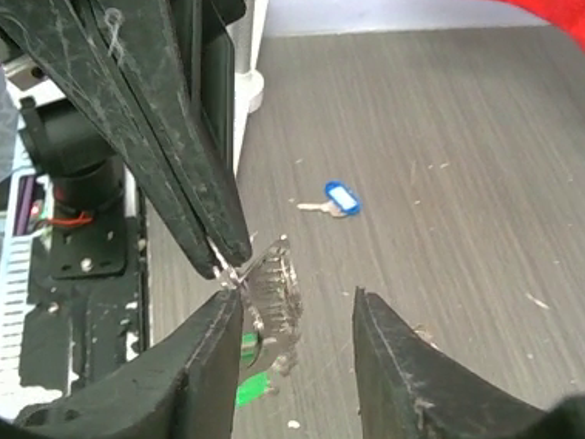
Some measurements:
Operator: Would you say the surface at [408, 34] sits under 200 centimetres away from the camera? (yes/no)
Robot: yes
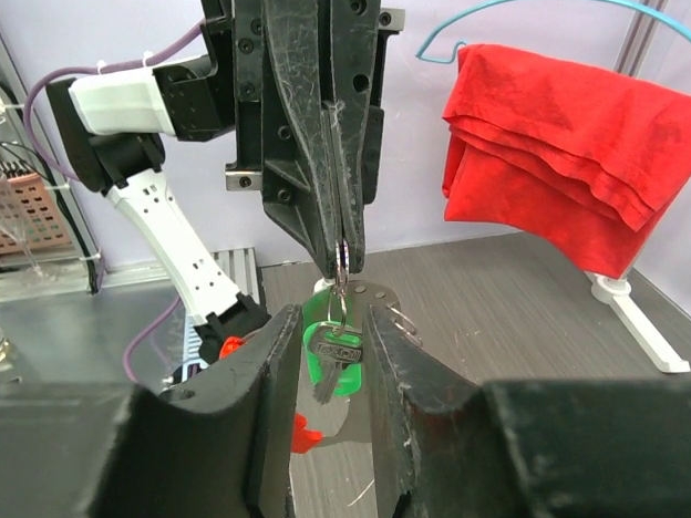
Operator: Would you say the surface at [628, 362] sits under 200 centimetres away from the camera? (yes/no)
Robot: yes
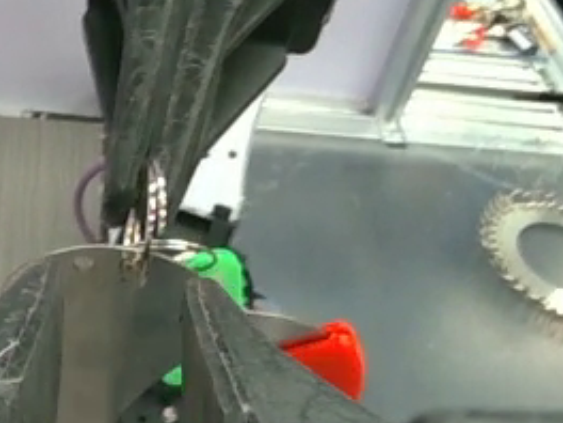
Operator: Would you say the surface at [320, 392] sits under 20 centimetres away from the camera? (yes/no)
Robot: yes
